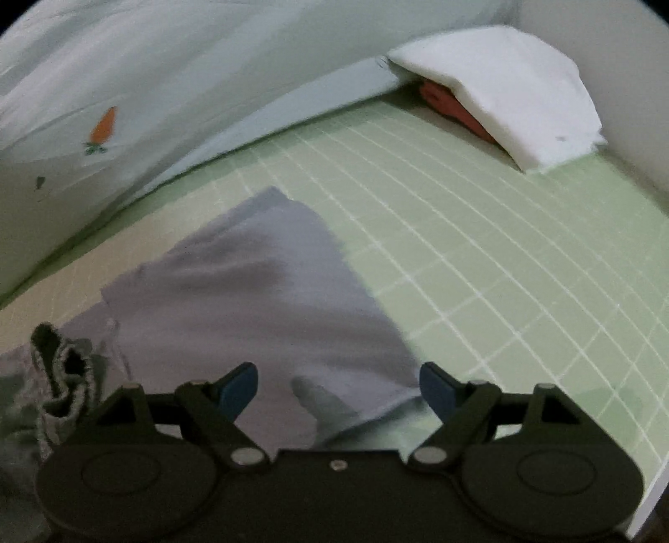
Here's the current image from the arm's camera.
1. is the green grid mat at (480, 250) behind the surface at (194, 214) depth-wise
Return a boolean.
False
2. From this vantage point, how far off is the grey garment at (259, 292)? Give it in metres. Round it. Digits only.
0.24
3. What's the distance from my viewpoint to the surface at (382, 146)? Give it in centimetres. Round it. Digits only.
38
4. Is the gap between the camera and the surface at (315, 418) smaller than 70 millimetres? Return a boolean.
False
